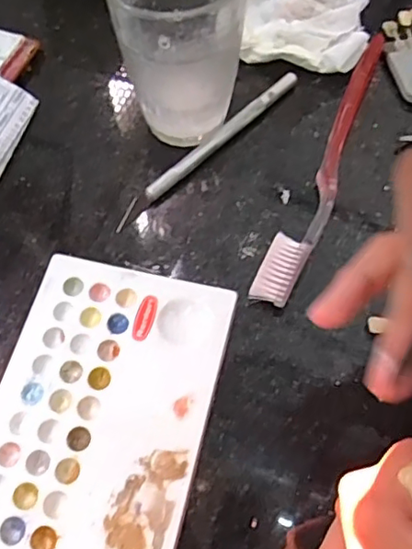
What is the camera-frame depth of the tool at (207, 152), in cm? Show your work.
Opposite edges: (121, 221), (296, 76)
Real size across the line of sight ≈ 12.6 cm
Size in the image = √((296 − 121)² + (221 − 76)²) = 227 px
Focal length ≈ 590 px
Depth = focal length × real size ÷ size in the image = 590 × 12.6 ÷ 227 = 32.7 cm
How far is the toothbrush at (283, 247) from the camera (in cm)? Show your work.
Opposite edges: (385, 42), (260, 301)
Real size across the line of sight ≈ 15.5 cm
Size in the image = √((385 − 260)² + (301 − 42)²) = 288 px
Depth = focal length × real size ÷ size in the image = 590 × 15.5 ÷ 288 = 31.8 cm
